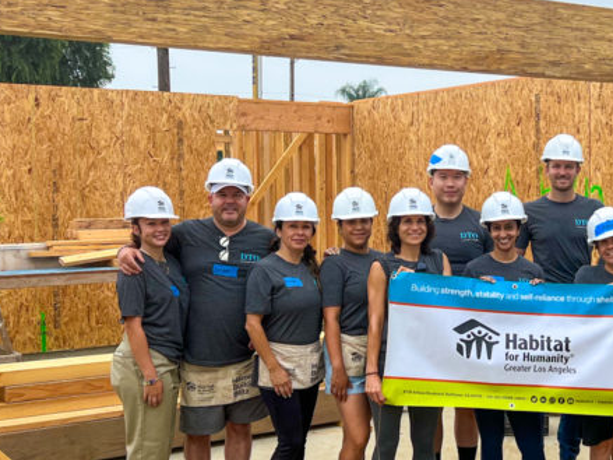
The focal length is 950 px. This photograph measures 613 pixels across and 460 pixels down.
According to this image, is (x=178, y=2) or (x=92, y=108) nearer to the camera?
(x=178, y=2)

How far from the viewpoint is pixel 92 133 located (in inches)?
452

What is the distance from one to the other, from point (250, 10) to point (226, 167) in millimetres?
1019

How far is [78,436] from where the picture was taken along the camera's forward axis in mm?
6704

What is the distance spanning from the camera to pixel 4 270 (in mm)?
8544

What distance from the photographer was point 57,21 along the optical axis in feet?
16.4

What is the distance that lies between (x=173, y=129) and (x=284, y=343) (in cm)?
741

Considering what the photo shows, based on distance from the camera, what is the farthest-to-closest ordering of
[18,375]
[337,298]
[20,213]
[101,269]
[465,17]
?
[20,213] → [101,269] → [18,375] → [465,17] → [337,298]

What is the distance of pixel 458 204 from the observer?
5.26 metres

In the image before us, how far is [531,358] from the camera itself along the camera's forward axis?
4725 mm

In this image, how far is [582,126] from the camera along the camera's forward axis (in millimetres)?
10227

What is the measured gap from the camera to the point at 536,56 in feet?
20.5

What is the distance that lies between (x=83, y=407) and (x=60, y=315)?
14.2ft

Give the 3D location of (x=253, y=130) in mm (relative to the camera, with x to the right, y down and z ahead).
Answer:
(-694, -1346, 13022)

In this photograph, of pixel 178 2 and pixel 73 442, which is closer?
pixel 178 2

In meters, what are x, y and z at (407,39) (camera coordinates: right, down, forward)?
(0.63, -1.18, 5.84)

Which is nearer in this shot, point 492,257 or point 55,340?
point 492,257

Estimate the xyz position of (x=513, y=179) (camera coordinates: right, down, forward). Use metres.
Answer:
(2.45, -0.60, 11.01)

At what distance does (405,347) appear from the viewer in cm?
472

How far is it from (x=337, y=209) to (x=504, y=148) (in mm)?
6851

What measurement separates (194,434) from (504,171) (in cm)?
702

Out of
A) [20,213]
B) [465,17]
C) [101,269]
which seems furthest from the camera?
[20,213]

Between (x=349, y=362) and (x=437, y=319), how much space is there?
1.65 feet
